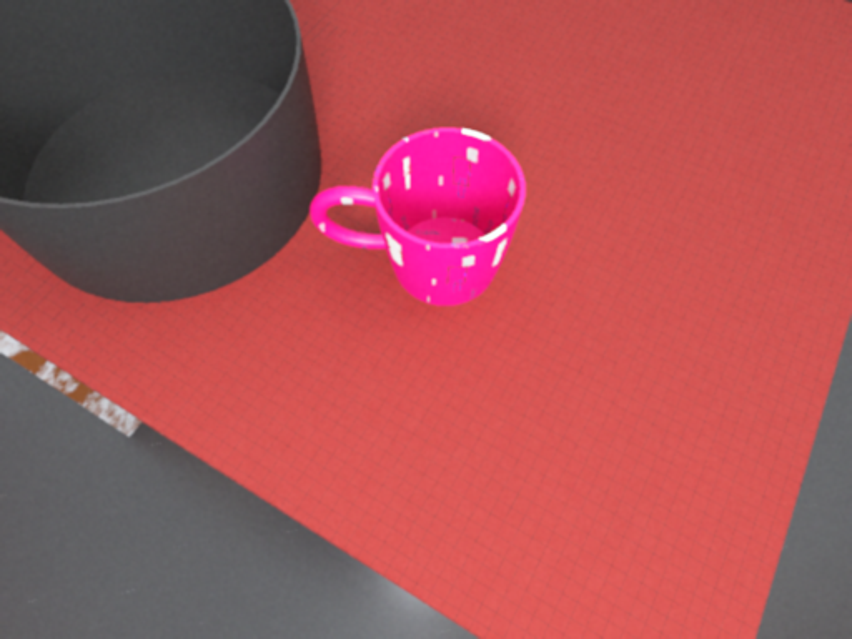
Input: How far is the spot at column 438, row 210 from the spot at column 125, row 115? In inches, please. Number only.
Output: 10.1
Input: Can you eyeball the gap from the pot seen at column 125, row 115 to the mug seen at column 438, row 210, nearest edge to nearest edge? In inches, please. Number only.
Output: 0.8
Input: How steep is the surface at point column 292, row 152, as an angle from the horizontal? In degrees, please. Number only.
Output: 89
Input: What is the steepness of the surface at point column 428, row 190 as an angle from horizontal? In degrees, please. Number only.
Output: 83
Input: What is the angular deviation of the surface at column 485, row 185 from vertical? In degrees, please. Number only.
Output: 6
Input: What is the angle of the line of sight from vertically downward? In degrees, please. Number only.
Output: 27
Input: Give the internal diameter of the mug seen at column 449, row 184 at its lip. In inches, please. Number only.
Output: 3.1
